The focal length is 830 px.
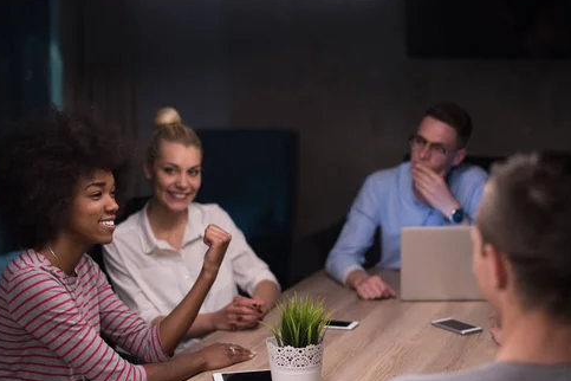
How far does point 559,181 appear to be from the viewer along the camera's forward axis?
104 cm

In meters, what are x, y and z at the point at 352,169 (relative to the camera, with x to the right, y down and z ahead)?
(0.34, -0.10, 4.22)

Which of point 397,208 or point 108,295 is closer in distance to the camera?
point 108,295

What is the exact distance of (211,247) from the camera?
2205 millimetres

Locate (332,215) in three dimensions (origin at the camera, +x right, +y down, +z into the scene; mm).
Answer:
(243, 131, 4284)

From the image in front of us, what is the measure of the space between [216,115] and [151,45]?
49 centimetres

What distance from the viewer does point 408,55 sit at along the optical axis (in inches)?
159

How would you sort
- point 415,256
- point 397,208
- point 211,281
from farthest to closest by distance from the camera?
point 397,208
point 415,256
point 211,281

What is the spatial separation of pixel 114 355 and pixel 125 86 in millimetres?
2668

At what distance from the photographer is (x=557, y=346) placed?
3.39 feet

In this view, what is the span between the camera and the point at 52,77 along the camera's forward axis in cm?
373

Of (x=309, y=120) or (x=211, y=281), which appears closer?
(x=211, y=281)

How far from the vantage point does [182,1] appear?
4267 millimetres

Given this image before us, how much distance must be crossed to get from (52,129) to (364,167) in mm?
2310

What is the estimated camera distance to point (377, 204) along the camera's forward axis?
3.35 metres

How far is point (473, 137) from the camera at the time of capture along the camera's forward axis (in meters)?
4.01

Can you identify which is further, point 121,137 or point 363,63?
point 363,63

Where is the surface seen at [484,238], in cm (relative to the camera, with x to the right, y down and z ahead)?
(26, 6, 110)

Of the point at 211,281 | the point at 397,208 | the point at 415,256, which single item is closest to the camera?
the point at 211,281

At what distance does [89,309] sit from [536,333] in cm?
133

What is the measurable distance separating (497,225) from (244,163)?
3.17 meters

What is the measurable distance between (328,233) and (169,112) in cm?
157

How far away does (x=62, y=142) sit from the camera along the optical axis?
6.77 ft
